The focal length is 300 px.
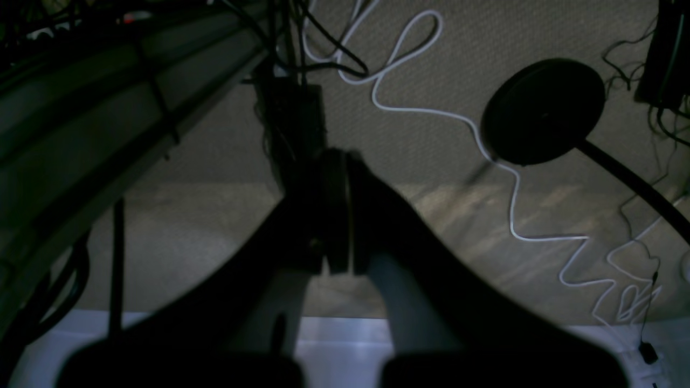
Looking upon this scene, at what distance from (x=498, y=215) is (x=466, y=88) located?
0.902ft

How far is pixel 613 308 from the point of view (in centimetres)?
75.9

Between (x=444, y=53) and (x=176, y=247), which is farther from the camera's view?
(x=176, y=247)

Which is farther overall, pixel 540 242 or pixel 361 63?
pixel 540 242

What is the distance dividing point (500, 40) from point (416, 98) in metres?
0.14

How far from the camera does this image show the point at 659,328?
0.76 meters

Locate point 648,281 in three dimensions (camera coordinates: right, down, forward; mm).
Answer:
(729, 208, 698)

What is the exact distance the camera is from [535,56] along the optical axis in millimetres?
428

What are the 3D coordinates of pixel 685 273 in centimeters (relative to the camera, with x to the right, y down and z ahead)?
(80.5, 18.7, 68.3)

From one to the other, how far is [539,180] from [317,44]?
462mm

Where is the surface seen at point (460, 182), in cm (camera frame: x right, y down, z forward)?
(21.2, -2.2, 55.0)

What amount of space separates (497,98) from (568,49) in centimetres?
11.1

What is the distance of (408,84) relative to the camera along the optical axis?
1.483ft

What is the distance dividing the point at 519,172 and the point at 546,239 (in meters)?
0.20

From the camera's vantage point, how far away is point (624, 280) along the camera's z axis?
2.291 feet

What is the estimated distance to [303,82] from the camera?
0.45 metres

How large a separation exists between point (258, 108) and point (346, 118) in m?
0.14

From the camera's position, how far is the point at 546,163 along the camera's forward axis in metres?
0.53

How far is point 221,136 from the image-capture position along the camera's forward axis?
47.0cm

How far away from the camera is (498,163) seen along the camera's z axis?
0.53 metres

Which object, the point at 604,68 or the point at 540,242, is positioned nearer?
the point at 604,68
